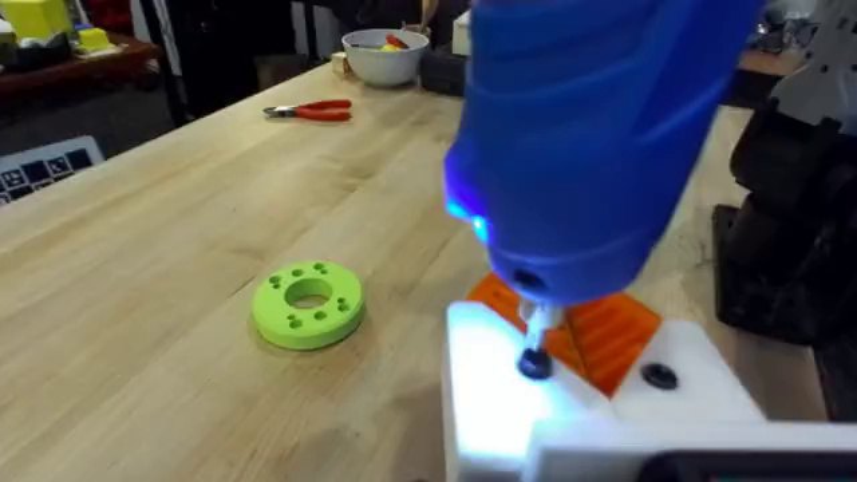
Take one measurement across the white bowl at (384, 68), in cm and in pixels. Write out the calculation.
Actual size ≈ 12.2 cm
Edges: (347, 58), (419, 58)
Size in the image = 419 - 347 = 72 px
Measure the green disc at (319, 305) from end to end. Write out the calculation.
Actual size ≈ 8.6 cm
Edges: (252, 305), (362, 305)
Size in the image = 362 - 252 = 110 px
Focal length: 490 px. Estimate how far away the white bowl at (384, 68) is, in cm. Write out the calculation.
Depth = focal length · actual size / size in the image = 490 · 12.2 / 72 = 83.0 cm
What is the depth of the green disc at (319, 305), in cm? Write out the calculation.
Depth = focal length · actual size / size in the image = 490 · 8.6 / 110 = 38.3 cm
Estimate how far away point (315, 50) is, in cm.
283.6
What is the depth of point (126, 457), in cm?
29.9
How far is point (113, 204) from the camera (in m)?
0.531
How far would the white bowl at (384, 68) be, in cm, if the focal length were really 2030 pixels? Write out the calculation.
Depth = focal length · actual size / size in the image = 2030 · 12.2 / 72 = 344.0 cm
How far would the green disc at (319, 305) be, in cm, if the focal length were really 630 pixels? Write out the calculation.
Depth = focal length · actual size / size in the image = 630 · 8.6 / 110 = 49.3 cm
